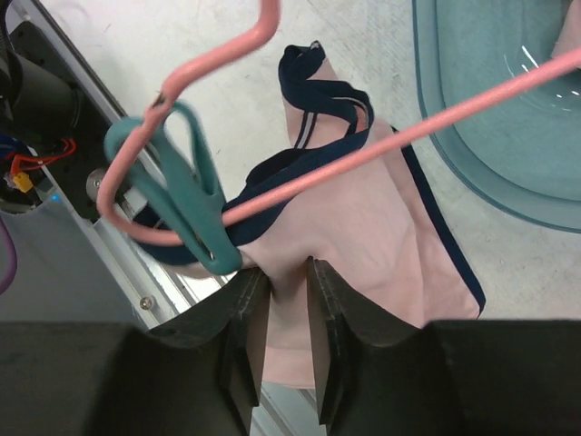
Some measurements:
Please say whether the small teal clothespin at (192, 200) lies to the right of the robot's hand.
no
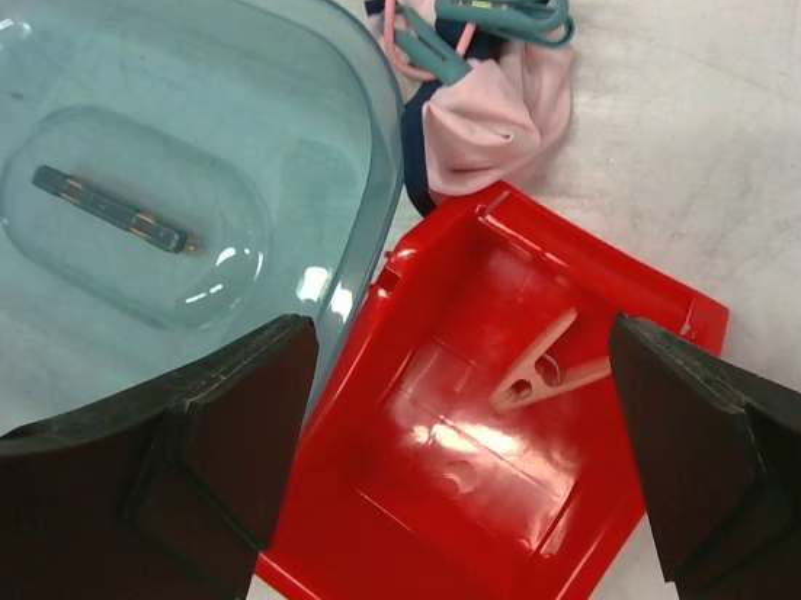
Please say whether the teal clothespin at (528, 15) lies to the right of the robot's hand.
yes
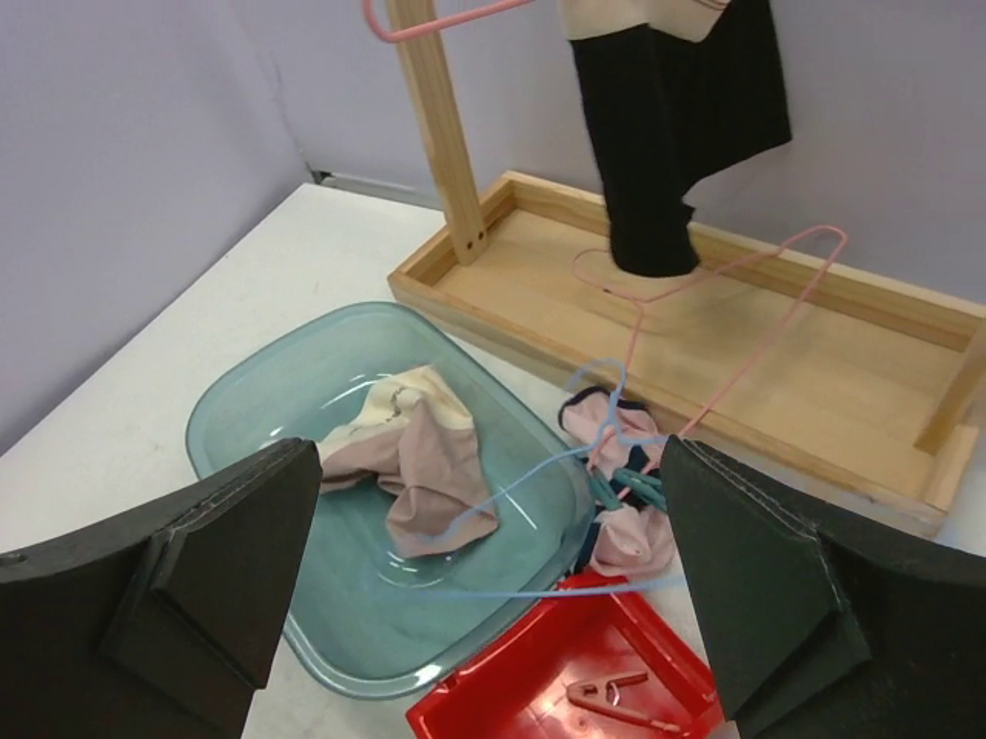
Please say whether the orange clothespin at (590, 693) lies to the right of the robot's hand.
yes
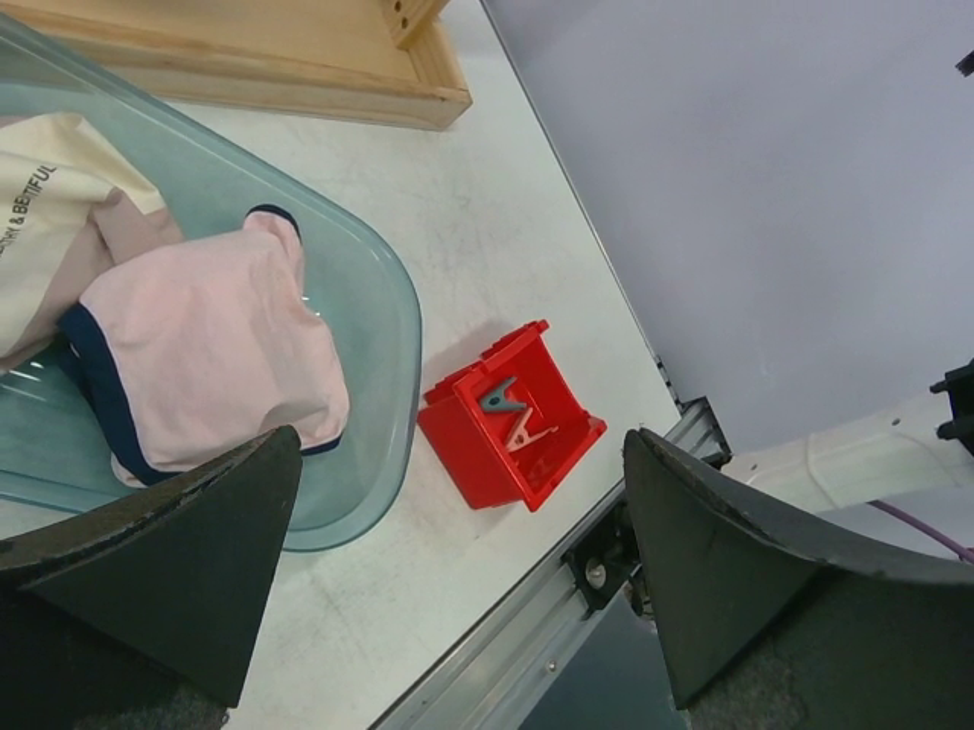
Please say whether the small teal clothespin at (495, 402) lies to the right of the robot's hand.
yes
